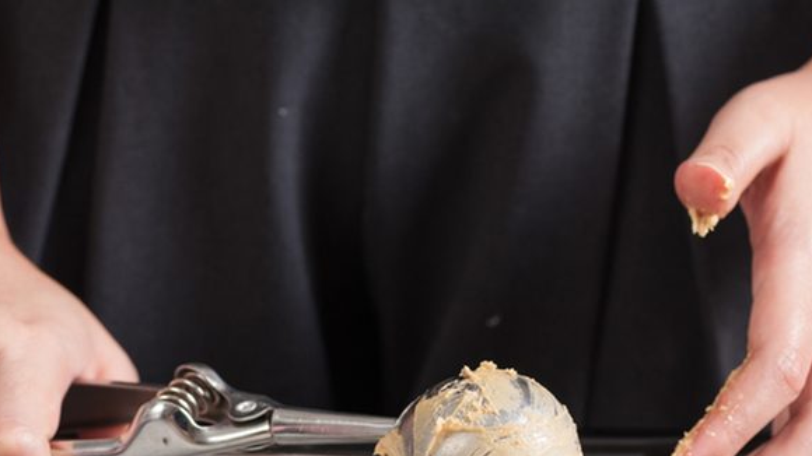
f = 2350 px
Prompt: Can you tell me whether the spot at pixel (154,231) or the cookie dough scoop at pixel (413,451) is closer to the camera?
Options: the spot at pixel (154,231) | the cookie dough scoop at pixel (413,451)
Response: the cookie dough scoop at pixel (413,451)

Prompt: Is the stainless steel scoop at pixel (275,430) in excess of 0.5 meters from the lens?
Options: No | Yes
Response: Yes

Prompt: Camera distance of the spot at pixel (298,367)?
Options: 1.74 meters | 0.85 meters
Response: 0.85 meters

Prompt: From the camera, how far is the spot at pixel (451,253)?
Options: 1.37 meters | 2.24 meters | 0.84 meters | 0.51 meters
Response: 0.84 meters

